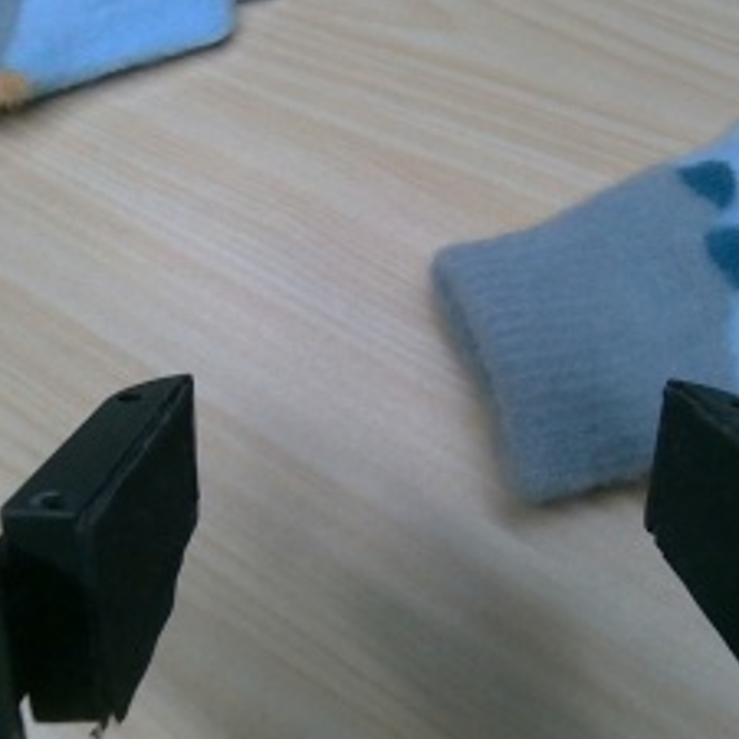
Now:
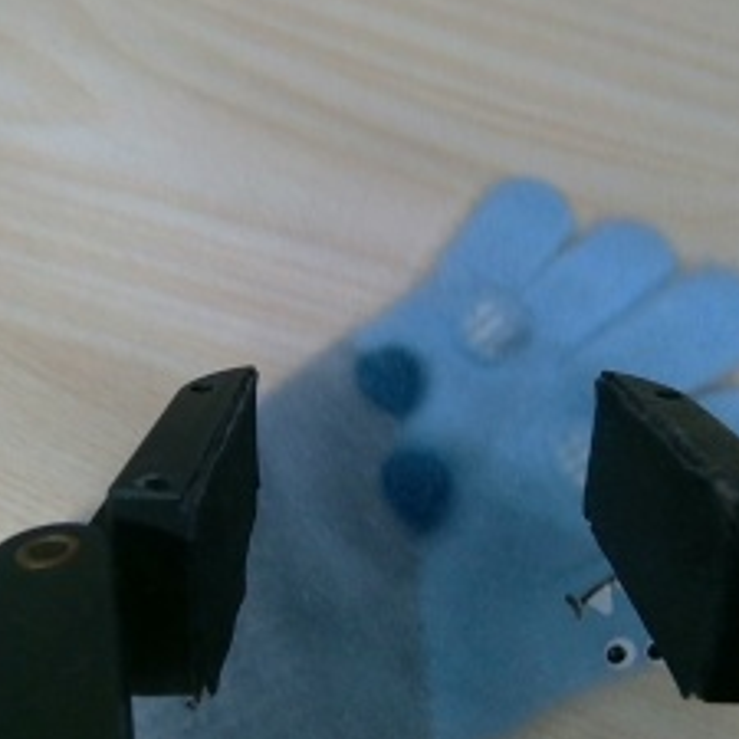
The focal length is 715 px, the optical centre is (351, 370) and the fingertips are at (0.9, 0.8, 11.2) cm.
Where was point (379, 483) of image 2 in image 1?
[703, 248]
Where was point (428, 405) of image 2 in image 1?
[738, 208]
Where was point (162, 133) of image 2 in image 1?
[502, 41]
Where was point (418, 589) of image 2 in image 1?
[731, 333]
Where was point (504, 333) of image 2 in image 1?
out of view
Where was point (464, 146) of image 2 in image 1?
out of view
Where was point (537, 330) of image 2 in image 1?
out of view
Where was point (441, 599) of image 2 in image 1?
out of view
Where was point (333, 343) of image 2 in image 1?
[653, 166]
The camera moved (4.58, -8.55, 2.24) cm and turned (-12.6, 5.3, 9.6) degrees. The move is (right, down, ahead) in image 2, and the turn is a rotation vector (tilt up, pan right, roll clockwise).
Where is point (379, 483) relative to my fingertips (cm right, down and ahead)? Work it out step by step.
Match in image 1: (703, 248)
Lens distortion: small
With the camera's turn undone = (703, 248) rotated by (12.6, -5.3, -9.6) degrees = (607, 31)
Parallax in y = 31 - 483 = -452 px
Pixels from centre = 31 - 370 = -339 px
Depth = (focal length · move down - pixels from centre · move ahead) / parallax = (715 · (-8.55) - (-339) · 2.24) / (-452) = (-6113.25 - (-759.36)) / (-452) = -5353.89 / (-452) = 11.8 cm
Right of the camera = (x - centre x) · depth / focal length = (379 - 351) · 11.8 / 715 = 0.5 cm
Down from the camera = (y - centre y) · depth / focal length = (483 - 370) · 11.8 / 715 = 1.9 cm
Offset = (right, down, depth) - fingertips = (0.5, 1.9, 11.8) - (0.9, 0.8, 11.2) = (-0.4, 1.1, 0.6) cm
Between the fingers? maybe
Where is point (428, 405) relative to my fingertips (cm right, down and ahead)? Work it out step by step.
Match in image 1: (738, 208)
Lens distortion: small
With the camera's turn undone = (738, 208) rotated by (12.6, -5.3, -9.6) degrees = (639, -19)
Parallax in y = -19 - 405 = -424 px
Pixels from centre = -19 - 370 = -389 px
Depth = (focal length · move down - pixels from centre · move ahead) / parallax = (715 · (-8.55) - (-389) · 2.24) / (-424) = (-6113.25 - (-871.36)) / (-424) = -5241.89 / (-424) = 12.4 cm
Right of the camera = (x - centre x) · depth / focal length = (428 - 351) · 12.4 / 715 = 1.3 cm
Down from the camera = (y - centre y) · depth / focal length = (405 - 370) · 12.4 / 715 = 0.6 cm
Offset = (right, down, depth) - fingertips = (1.3, 0.6, 12.4) - (0.9, 0.8, 11.2) = (0.4, -0.2, 1.2) cm
Between the fingers? maybe
